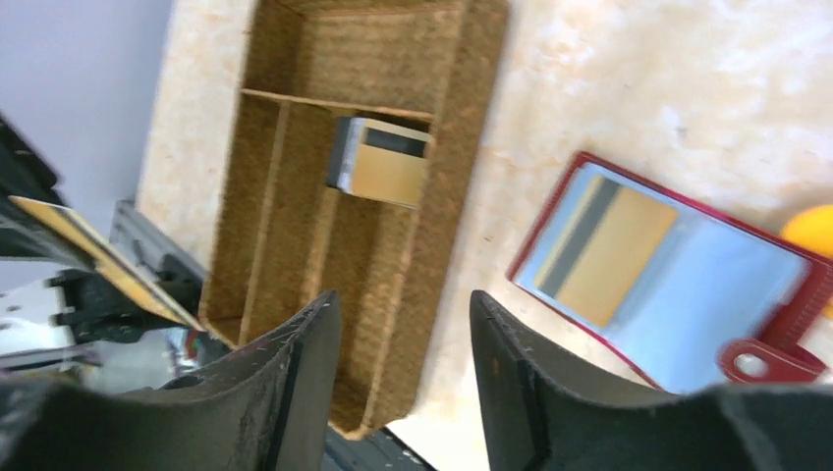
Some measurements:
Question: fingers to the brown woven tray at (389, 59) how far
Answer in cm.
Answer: about 30.4 centimeters

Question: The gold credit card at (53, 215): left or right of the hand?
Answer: left

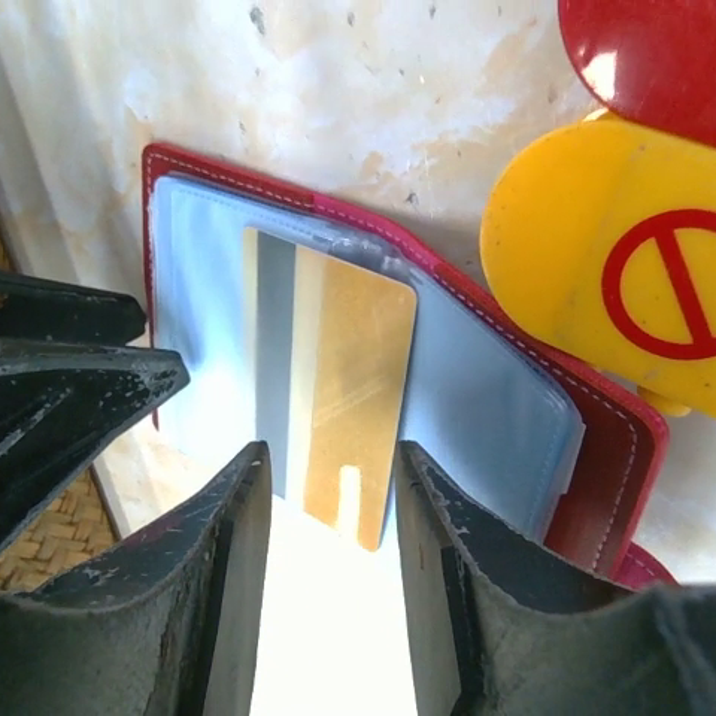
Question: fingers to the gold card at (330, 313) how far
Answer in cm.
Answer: about 3.5 centimeters

